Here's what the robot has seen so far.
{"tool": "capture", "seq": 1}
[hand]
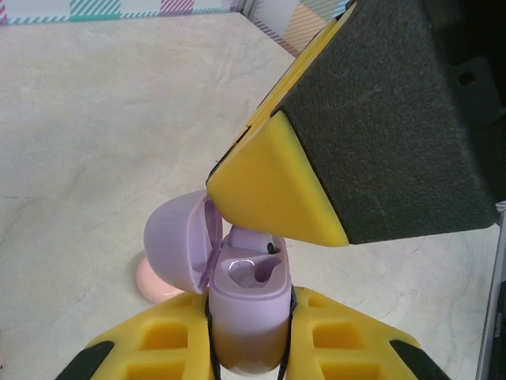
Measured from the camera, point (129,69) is 17.6 inches away.
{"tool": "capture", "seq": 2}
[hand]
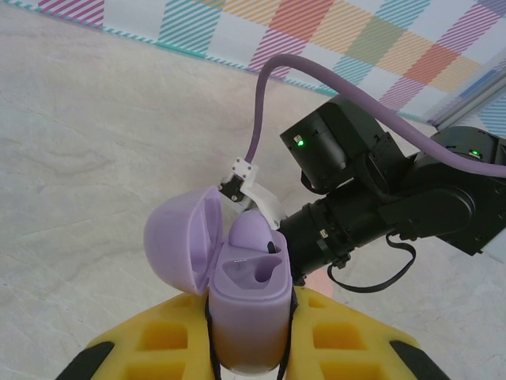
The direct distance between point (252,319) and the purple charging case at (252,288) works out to 0.3 inches.
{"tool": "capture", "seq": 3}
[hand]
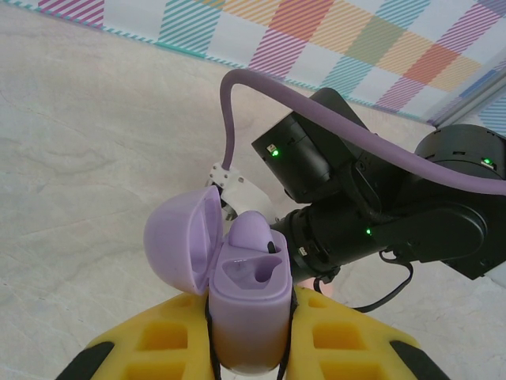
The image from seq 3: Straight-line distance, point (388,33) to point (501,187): 22.4 inches.
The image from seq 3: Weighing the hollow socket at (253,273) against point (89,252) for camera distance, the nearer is the hollow socket at (253,273).
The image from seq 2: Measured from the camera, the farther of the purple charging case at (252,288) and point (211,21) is point (211,21).
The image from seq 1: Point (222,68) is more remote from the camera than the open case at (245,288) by 18.6 inches.
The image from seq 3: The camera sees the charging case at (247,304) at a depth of 2.6 inches.
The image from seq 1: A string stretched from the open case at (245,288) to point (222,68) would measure 20.9 inches.
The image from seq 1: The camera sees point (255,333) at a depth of 2.7 inches.
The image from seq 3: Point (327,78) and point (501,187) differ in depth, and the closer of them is point (501,187).
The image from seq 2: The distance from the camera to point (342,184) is 10.6 inches.
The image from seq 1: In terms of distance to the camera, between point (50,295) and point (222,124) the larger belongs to point (222,124).
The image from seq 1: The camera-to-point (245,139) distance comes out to 3.2 inches.
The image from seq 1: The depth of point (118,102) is 15.6 inches.
